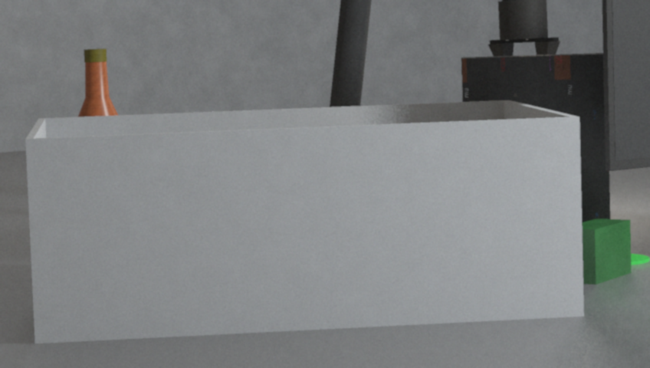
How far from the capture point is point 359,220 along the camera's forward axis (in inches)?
87.12

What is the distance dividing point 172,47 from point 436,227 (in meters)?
3.219

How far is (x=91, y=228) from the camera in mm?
2183

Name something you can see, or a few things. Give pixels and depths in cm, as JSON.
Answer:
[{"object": "block", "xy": [605, 250], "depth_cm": 250.9}]

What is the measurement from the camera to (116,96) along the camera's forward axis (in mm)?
5295

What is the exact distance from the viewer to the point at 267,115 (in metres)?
2.586

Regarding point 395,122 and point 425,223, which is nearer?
point 425,223

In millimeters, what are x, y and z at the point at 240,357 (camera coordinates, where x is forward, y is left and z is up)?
(2060, 86, -175)

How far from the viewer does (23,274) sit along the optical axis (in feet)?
9.047

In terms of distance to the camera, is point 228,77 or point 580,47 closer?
point 228,77

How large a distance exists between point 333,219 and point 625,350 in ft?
1.200

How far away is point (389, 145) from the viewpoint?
220.9 centimetres

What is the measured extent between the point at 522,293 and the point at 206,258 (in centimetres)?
34.9

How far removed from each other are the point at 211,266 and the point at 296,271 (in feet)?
0.300

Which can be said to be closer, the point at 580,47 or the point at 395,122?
the point at 395,122

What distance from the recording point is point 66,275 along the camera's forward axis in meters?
2.185

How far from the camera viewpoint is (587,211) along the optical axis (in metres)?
2.763

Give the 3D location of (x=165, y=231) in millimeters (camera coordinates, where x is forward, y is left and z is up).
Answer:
(2192, 172, -51)
